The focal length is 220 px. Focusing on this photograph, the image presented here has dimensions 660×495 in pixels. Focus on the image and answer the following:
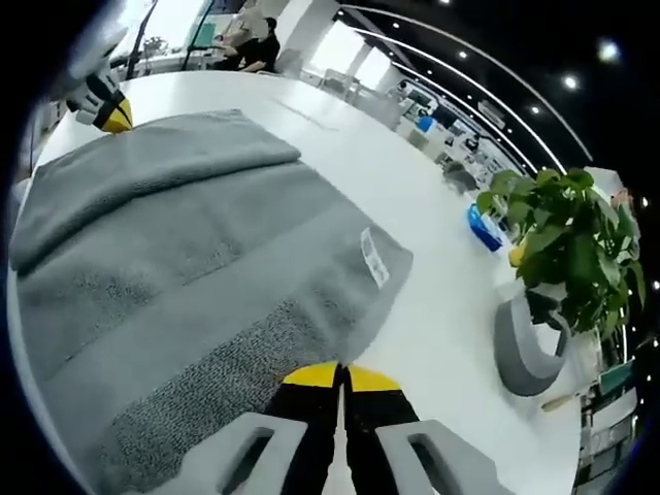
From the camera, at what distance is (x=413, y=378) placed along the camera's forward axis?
13.7cm

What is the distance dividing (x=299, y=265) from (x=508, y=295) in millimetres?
428

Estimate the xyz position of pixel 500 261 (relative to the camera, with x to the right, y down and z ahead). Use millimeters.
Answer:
(424, -1, 453)

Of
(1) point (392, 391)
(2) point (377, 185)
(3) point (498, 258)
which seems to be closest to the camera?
(1) point (392, 391)

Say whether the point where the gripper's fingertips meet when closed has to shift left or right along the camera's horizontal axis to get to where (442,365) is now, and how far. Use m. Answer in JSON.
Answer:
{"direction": "right", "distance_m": 0.079}

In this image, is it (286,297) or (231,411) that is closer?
(231,411)

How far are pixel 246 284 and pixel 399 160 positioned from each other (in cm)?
52.1

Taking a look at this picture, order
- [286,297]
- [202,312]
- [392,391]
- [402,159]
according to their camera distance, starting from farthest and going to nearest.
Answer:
[402,159], [286,297], [202,312], [392,391]

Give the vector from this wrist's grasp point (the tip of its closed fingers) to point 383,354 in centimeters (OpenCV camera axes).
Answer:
(2.0, 0.9, 1.2)

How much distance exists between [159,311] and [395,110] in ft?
6.156

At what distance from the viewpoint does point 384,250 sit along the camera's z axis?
0.674 ft

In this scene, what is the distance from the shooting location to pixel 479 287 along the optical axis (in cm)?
28.3

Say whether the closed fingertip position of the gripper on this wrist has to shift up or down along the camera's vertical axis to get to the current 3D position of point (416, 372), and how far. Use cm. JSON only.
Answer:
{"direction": "down", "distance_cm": 2.8}

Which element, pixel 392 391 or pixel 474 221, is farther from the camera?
pixel 474 221

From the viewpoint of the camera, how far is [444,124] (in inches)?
161.55

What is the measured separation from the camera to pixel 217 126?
0.210 metres

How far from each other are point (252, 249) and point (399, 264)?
13.4 centimetres

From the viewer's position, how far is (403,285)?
0.194 metres

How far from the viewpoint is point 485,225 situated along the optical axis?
44.3 cm

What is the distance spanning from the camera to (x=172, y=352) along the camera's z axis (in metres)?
0.079

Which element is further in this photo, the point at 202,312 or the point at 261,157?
the point at 261,157

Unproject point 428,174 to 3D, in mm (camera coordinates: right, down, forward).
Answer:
(275, -263, 583)

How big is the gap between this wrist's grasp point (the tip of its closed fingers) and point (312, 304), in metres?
0.039

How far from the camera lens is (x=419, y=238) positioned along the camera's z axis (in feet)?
0.887

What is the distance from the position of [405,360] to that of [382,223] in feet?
0.516

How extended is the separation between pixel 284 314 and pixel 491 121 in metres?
6.416

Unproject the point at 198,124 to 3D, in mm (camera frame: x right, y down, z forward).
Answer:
(-180, -178, 198)
